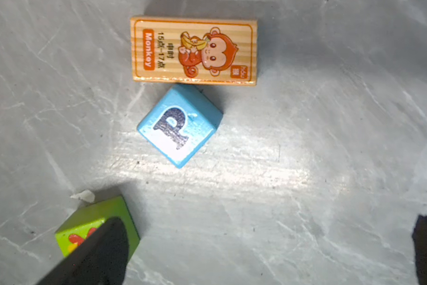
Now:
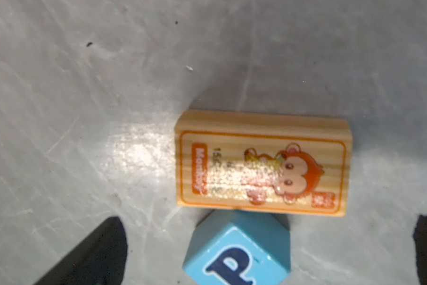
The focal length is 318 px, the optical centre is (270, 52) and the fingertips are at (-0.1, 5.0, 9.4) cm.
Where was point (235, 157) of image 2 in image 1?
[174, 39]
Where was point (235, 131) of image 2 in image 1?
[174, 20]
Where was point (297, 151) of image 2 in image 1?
[217, 33]
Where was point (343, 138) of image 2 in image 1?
[250, 22]
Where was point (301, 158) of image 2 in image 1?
[221, 39]
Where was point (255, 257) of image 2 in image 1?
[189, 116]
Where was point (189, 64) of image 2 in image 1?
out of view
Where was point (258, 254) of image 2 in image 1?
[192, 113]
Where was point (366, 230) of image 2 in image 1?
[281, 111]
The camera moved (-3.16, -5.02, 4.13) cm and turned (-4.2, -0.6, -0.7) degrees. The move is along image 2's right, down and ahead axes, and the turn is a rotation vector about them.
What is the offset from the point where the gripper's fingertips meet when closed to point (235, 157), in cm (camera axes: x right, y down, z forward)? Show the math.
Match in image 1: (174, 39)
Lens distortion: small
Without the rotation = (174, 39) rotated by (4.2, 0.6, 0.7) degrees = (177, 14)
Parallax in y = 14 − 157 = -143 px
Pixels from centre = 14 − 52 = -38 px
Depth = (focal length × move down − pixels from centre × move ahead) / parallax = (318 × (-5.02) − (-38) × 4.13) / (-143) = (-1596.36 − (-156.94)) / (-143) = -1439.42 / (-143) = 10.1 cm
Right of the camera ≈ -1.1 cm
Down from the camera ≈ 3.1 cm
Offset = (right, down, depth) − fingertips = (-1.1, 3.1, 10.1) − (-0.1, 5.0, 9.4) = (-1.0, -1.9, 0.7) cm
Between the fingers? maybe
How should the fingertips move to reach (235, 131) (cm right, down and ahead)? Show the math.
Match in image 1: (174, 20)
Lens distortion: small
Without the rotation = (174, 20) rotated by (4.2, 0.6, 0.7) degrees = (177, -5)
Parallax in y = -5 − 131 = -136 px
Pixels from centre = -5 − 52 = -57 px
Depth = (focal length × move down − pixels from centre × move ahead) / parallax = (318 × (-5.02) − (-57) × 4.13) / (-136) = (-1596.36 − (-235.41)) / (-136) = -1360.95 / (-136) = 10.0 cm
Right of the camera ≈ -1.1 cm
Down from the camera ≈ 2.3 cm
Offset = (right, down, depth) − fingertips = (-1.1, 2.3, 10.0) − (-0.1, 5.0, 9.4) = (-1.0, -2.7, 0.6) cm
Between the fingers? no
